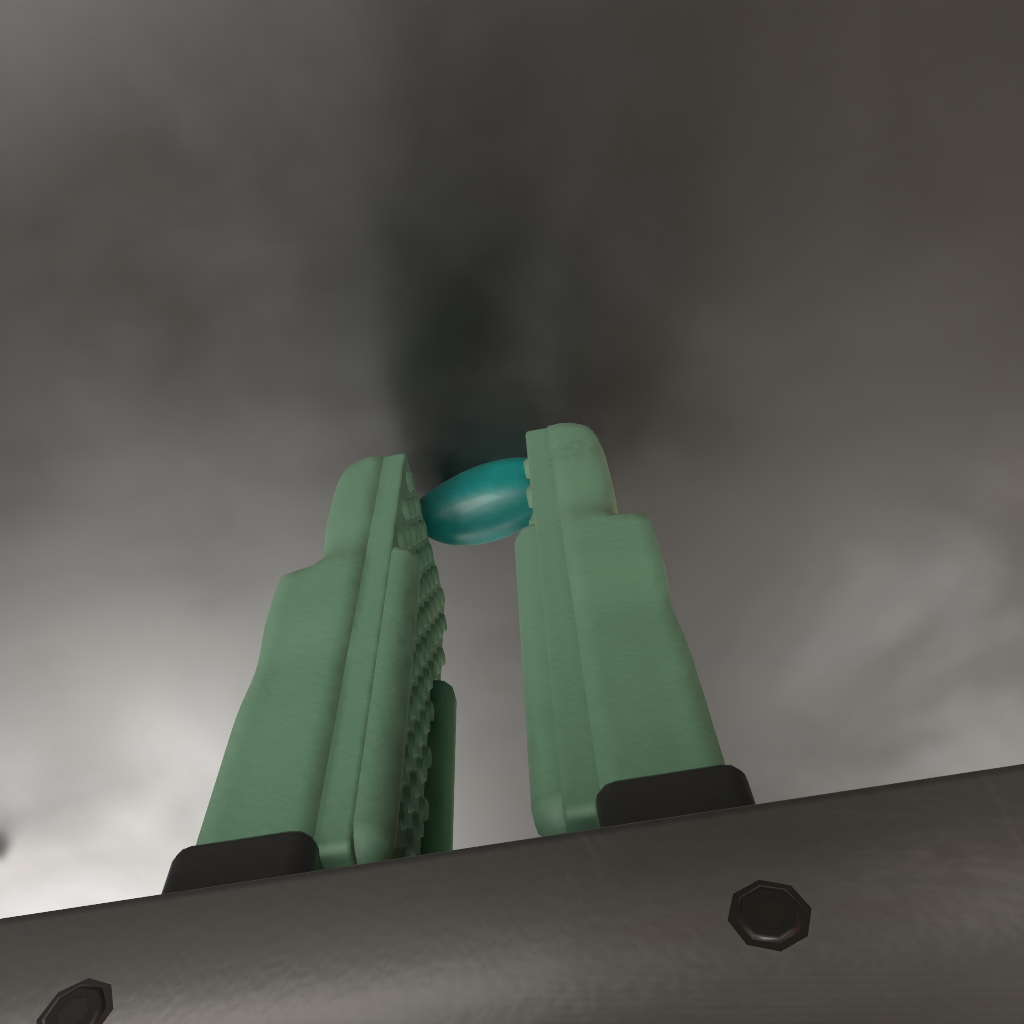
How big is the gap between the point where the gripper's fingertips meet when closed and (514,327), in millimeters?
30

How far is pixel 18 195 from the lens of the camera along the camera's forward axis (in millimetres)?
136

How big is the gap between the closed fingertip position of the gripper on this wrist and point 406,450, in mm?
17

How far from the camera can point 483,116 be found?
5.22 inches

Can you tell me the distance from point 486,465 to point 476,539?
0.040 feet

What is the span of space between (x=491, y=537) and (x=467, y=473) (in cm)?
1.1

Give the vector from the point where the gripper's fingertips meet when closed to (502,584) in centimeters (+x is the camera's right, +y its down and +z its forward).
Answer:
(0.3, 1.2, 1.8)

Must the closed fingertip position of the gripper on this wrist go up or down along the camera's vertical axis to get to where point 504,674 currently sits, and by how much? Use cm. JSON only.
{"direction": "down", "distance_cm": 2.9}

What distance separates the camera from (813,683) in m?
0.185

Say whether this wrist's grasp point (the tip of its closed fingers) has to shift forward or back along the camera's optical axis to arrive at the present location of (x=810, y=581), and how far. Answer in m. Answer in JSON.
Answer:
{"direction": "forward", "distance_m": 0.019}

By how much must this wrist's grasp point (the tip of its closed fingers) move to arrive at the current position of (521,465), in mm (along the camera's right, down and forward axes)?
(6, -8, 1)

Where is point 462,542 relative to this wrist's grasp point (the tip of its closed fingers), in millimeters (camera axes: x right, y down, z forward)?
(-3, 4, 1)

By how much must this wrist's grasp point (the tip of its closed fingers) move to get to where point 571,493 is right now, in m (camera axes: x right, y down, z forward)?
(0.012, -0.003, -0.027)

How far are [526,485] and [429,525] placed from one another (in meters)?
0.016

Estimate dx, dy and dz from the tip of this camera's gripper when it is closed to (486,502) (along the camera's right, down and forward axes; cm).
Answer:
(0.1, -0.3, -0.2)

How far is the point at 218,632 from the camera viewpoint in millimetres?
174

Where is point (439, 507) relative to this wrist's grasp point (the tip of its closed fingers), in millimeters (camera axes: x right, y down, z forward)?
(-7, -2, -1)

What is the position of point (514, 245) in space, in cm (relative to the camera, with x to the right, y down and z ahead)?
(0.0, -3.8, 14.1)

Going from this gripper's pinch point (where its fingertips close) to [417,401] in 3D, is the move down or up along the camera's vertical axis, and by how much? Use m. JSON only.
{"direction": "up", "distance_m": 0.018}

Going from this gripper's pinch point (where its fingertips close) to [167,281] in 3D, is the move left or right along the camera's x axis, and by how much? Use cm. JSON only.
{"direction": "left", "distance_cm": 4.6}
